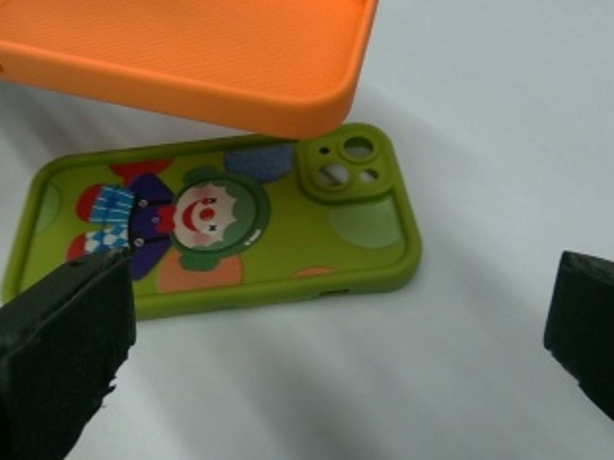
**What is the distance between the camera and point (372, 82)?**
21.8 cm

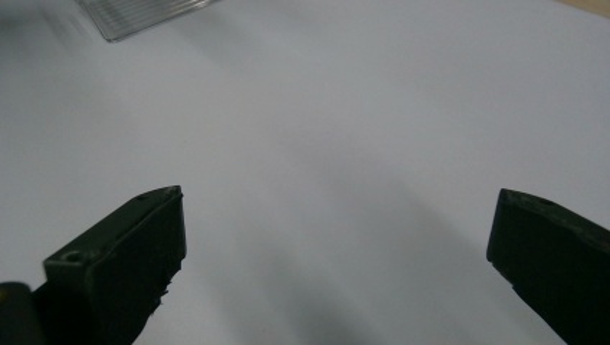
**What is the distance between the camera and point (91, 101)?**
25.1 cm

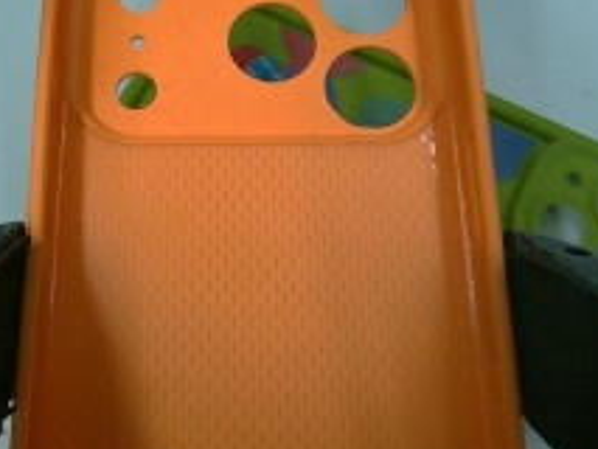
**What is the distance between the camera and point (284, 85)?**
9.9 cm

